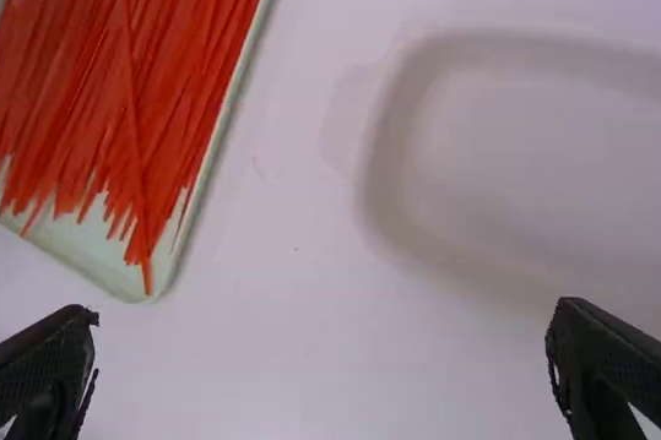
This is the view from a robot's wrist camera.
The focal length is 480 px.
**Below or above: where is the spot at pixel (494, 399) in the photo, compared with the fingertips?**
Below

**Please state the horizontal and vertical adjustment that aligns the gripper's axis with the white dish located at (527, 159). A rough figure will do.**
11 centimeters right, 5 centimeters down

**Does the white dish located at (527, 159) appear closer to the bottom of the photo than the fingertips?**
No

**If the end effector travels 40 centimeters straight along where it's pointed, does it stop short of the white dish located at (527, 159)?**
No

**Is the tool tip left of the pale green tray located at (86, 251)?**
No

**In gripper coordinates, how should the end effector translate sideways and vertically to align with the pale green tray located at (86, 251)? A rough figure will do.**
19 centimeters left, 16 centimeters down

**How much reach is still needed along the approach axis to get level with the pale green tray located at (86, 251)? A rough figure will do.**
About 23 centimeters

